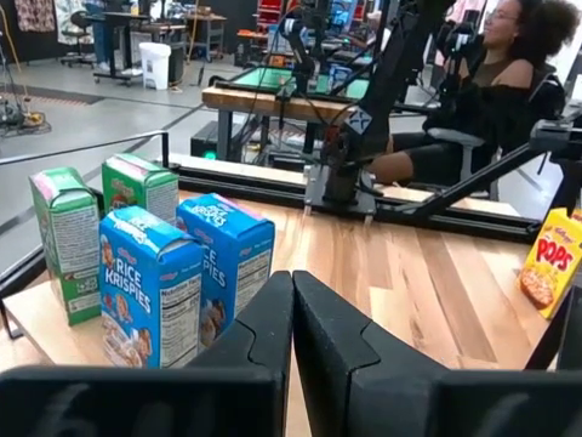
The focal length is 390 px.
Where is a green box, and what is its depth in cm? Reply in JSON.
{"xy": [64, 198], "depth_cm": 30.3}
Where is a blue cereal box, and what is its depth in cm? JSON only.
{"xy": [150, 271], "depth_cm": 25.2}
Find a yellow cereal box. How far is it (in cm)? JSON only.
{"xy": [576, 250], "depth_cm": 44.6}
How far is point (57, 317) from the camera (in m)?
0.36
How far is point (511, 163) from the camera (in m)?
0.60
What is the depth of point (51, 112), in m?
3.69
